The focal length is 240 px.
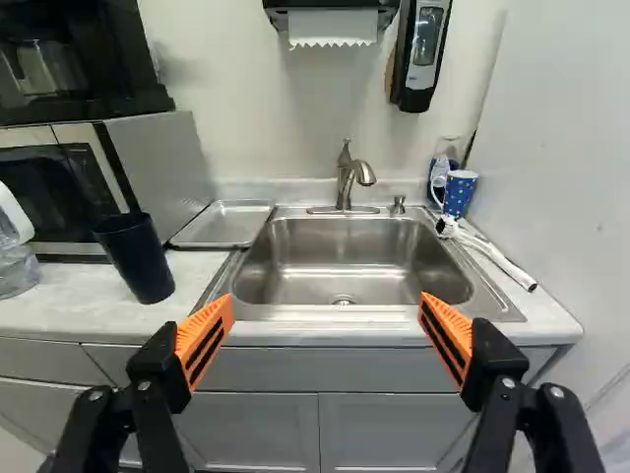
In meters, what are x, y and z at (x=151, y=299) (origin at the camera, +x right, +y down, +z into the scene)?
(-0.350, 0.105, 0.466)

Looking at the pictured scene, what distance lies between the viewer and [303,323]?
1.416 ft

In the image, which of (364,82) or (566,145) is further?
(364,82)

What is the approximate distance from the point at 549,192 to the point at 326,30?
60.5cm

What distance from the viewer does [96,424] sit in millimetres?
88

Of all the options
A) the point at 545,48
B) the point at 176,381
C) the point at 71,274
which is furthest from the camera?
the point at 71,274

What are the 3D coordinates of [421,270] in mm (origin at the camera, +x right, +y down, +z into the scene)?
(317, 79, 768)

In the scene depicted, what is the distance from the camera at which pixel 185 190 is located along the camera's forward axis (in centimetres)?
68.8

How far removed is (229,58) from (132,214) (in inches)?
22.53

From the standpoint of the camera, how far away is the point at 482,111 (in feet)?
2.339

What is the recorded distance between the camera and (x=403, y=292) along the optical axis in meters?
0.783

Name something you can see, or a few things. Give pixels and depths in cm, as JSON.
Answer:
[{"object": "counter", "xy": [70, 296], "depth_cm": 48.3}, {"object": "sink", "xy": [345, 262], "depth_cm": 86.8}]

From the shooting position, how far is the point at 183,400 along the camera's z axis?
0.118m

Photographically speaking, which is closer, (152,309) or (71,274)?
(152,309)

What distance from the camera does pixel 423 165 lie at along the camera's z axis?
0.859m

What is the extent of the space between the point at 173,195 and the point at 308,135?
468mm

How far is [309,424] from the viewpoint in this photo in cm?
55.1

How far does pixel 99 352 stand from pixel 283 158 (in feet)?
2.381
